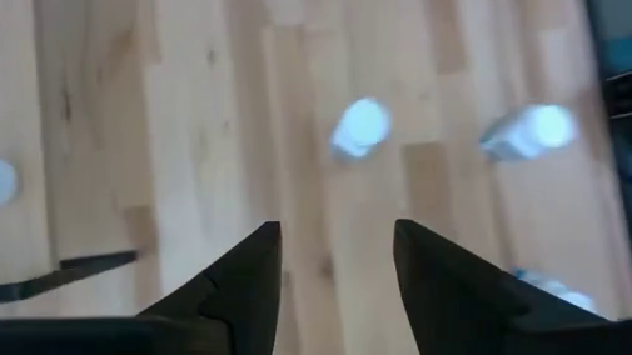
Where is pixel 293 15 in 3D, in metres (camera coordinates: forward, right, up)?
(0.434, -0.025, 0.176)

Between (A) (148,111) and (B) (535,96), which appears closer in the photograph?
(A) (148,111)

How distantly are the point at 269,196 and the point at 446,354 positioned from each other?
0.345 meters

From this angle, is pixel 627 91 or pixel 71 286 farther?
pixel 627 91

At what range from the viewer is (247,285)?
0.069 metres

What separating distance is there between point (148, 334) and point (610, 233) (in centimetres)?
53.1

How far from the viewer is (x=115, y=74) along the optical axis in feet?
1.349

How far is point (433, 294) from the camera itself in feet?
0.269

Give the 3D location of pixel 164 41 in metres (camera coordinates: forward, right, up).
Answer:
(0.419, -0.160, 0.144)

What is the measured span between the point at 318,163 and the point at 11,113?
0.264 metres

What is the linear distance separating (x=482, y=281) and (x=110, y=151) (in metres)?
0.412

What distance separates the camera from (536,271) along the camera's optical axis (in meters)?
0.434

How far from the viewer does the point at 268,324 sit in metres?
0.085

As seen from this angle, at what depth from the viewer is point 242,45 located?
1.398 feet

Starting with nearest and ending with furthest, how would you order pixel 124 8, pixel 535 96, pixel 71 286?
pixel 71 286, pixel 124 8, pixel 535 96

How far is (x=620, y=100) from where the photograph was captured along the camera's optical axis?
431mm

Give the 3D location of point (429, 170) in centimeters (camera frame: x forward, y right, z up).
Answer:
(43.4, 12.0, 0.7)

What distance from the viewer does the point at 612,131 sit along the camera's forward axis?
17.89 inches

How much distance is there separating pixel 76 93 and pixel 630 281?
0.617 meters

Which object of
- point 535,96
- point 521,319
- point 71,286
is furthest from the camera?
point 535,96

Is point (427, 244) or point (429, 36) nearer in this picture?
point (427, 244)

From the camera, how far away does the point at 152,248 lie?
401 millimetres

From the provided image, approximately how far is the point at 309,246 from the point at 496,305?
359 mm
